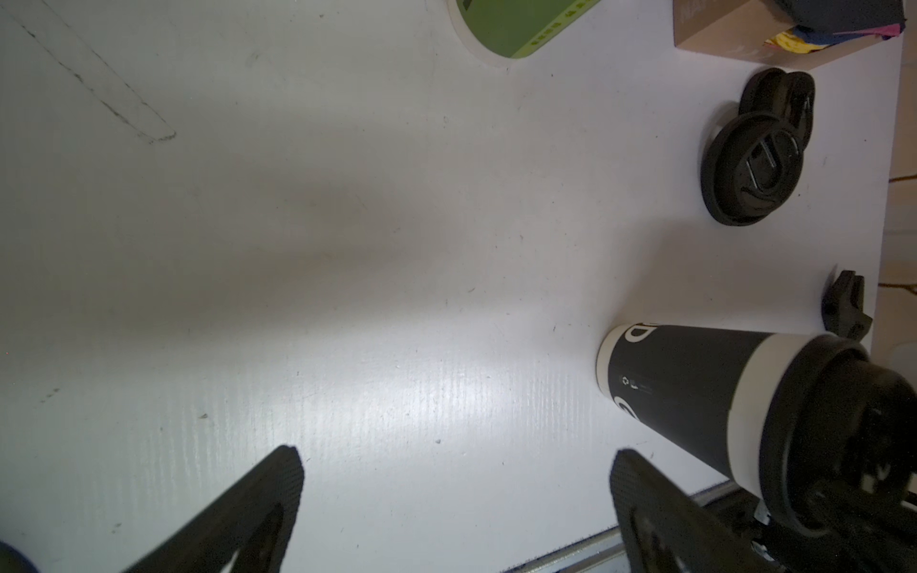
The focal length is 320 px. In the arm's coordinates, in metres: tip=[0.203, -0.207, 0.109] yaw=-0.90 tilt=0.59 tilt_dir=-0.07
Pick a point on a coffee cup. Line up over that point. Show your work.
Coffee cup: pixel (695, 392)
Where the gripper would land: (383, 373)
Offset right in the image ≈ 0.154 m
Offset up in the image ≈ -0.007 m
Image right, in the arm's axes = (cos(yaw), sin(yaw)) = (cos(-0.90), sin(-0.90)) = (0.622, -0.783)
Image up, in the arm's axes = (-sin(yaw), cos(yaw)) = (0.783, 0.622)
Move = offset right × image right + offset up × image up = 0.154 × (0.622, -0.783) + (-0.007) × (0.783, 0.622) = (0.090, -0.125) m
Goal = tip + move = (0.203, -0.207) + (0.090, -0.125) = (0.293, -0.332) m
Length of the move = √(0.090² + (-0.125)²) = 0.154 m
Already lined up (within 0.02 m)? 0.154 ≥ 0.02, so no
